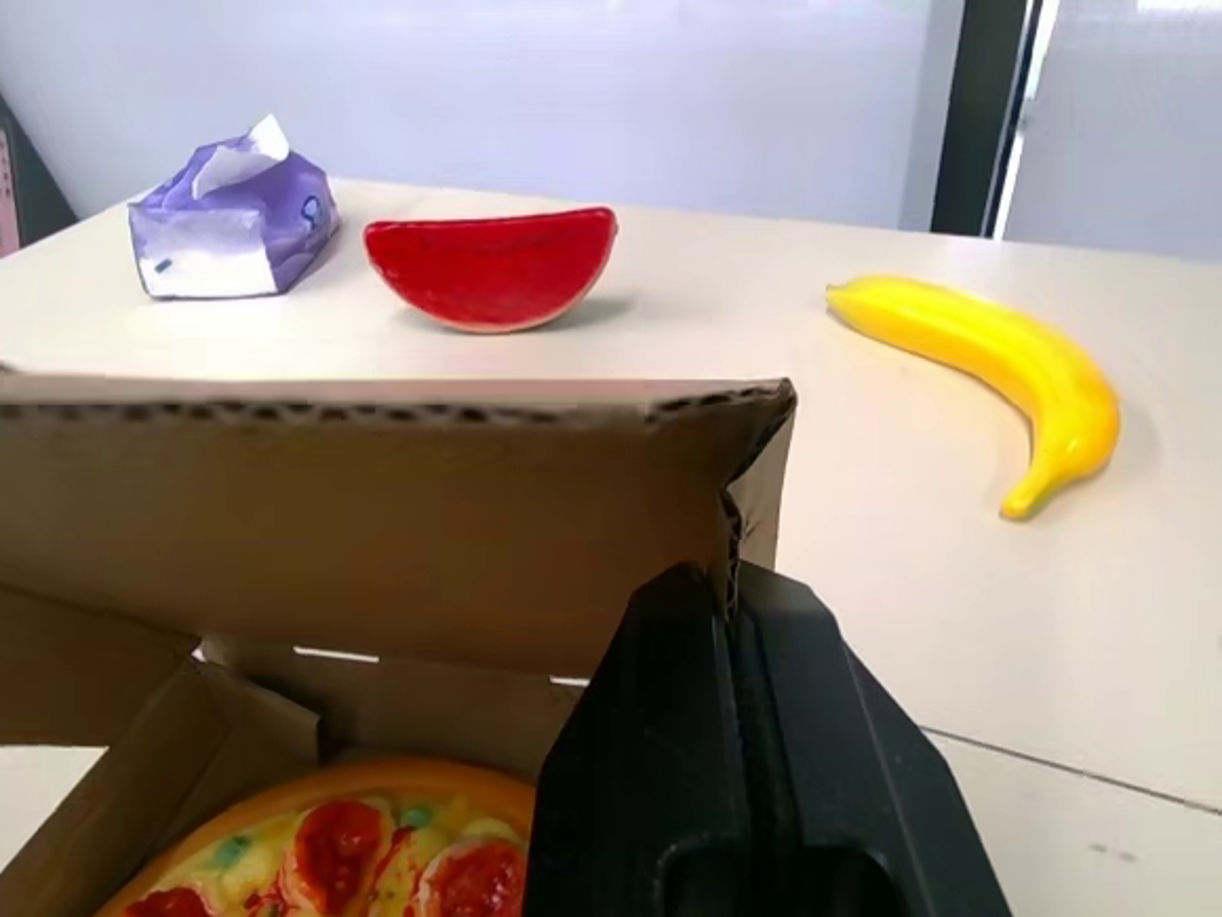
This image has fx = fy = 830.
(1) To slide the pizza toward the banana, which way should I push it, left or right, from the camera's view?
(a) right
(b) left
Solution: (a) right
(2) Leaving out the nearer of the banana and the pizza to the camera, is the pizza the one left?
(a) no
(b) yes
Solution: (a) no
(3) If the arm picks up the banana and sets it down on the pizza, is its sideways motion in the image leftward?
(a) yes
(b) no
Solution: (a) yes
